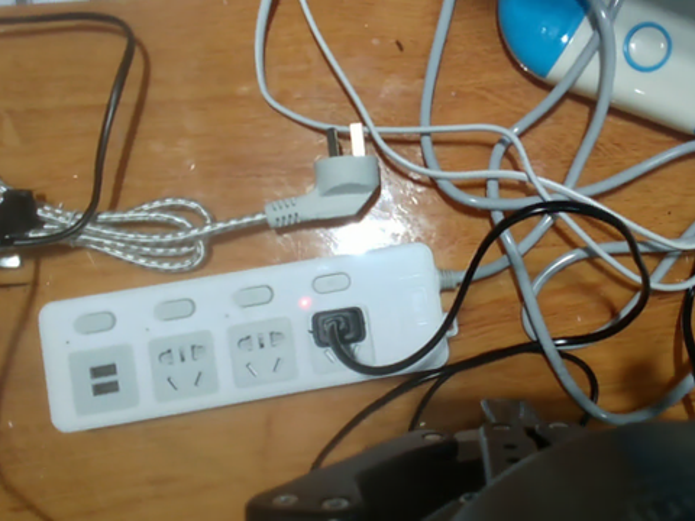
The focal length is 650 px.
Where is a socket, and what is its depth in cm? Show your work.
Position in the image: (264, 362)
Endpoints: (231, 357), (294, 347)
Span in pixels = √((294 - 231)² + (357 - 347)²) = 64 px
True span ≈ 3.4 cm
Distance = focal length · true span / span in pixels = 650 · 3.4 / 64 = 34.5 cm
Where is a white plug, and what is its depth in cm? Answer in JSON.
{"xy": [348, 181], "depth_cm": 35.5}
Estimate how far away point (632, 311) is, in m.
0.366
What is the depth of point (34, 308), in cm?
38.0
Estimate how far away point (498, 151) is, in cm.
37.7
